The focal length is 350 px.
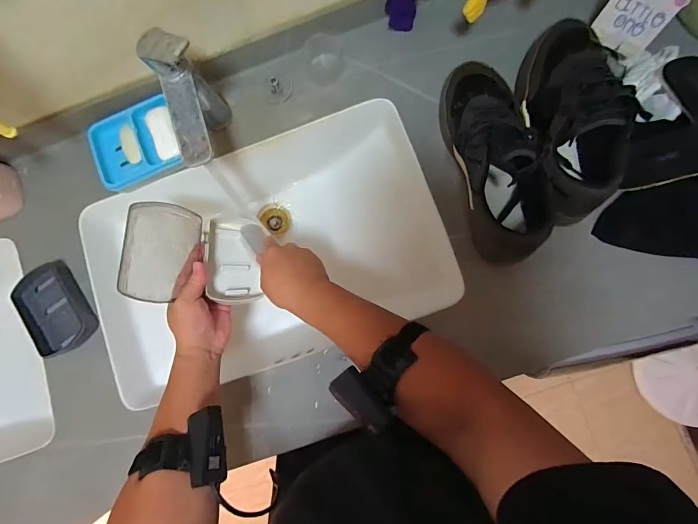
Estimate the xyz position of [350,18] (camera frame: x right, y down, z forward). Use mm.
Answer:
(2, -386, 558)

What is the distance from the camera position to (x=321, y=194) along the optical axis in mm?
682

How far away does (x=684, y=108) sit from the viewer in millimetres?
452

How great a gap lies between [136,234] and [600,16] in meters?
0.73

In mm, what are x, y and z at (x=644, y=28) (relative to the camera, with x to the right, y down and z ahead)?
(410, -324, 487)

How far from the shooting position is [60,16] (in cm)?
42.4

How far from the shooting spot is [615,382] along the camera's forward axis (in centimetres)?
142.9

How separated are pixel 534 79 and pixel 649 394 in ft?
4.75

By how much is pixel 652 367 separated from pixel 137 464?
167.9 cm

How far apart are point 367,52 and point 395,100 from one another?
89 millimetres

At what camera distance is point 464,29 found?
0.57 m

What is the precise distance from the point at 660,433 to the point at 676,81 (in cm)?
144.1

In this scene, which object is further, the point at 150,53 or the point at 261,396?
the point at 261,396

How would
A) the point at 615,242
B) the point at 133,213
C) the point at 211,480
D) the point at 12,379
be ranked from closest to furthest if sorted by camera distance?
the point at 211,480, the point at 133,213, the point at 615,242, the point at 12,379

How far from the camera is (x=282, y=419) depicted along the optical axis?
0.51m

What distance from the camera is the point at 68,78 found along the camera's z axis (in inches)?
20.40

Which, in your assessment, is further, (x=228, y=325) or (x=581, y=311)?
(x=581, y=311)

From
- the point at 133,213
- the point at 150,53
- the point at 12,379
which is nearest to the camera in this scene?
the point at 150,53

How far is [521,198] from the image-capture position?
1.597 feet

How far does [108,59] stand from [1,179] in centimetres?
27.4

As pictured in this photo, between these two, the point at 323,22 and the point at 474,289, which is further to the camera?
the point at 323,22

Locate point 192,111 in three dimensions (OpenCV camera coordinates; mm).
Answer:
(-198, -189, 442)

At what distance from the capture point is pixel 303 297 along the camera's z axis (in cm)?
42.8
